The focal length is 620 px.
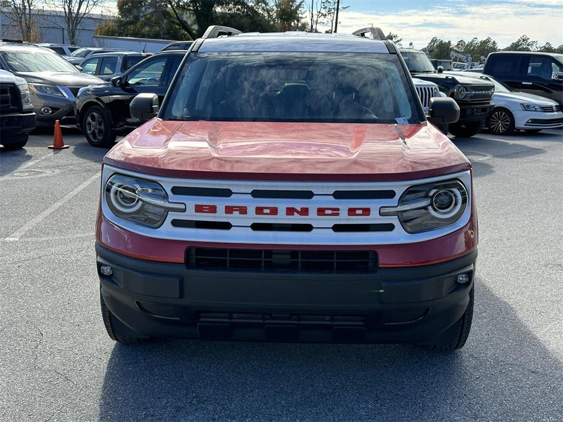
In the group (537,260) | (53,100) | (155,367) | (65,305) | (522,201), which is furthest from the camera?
(53,100)

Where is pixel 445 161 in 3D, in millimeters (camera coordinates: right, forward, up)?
(794, 2986, 241)

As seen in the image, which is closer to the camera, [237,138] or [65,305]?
[237,138]

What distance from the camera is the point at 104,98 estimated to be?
35.8 feet

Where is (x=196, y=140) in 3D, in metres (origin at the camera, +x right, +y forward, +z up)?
(-0.46, 3.31, 0.38)

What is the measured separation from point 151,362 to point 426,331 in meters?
1.50

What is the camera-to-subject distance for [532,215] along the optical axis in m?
7.08

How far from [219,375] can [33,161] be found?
7.71 meters

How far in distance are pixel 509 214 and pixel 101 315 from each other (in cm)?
490

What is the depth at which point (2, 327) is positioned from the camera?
382 centimetres

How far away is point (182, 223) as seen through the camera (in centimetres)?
283

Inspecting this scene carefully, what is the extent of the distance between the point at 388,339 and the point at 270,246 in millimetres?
771

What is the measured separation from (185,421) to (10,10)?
189 feet

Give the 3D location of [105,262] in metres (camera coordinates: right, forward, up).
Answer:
(-0.85, 2.96, -0.25)

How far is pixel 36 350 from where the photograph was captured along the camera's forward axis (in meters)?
3.53

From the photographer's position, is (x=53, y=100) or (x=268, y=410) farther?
(x=53, y=100)

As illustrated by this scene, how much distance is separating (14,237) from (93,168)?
3668 mm

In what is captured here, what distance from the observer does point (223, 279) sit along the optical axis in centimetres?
275

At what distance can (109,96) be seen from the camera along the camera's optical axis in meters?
10.9

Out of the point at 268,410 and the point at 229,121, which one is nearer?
the point at 268,410

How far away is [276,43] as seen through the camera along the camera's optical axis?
15.1 ft

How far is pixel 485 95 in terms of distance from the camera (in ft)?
42.4

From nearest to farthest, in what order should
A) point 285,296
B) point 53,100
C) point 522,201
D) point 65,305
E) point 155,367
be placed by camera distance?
1. point 285,296
2. point 155,367
3. point 65,305
4. point 522,201
5. point 53,100
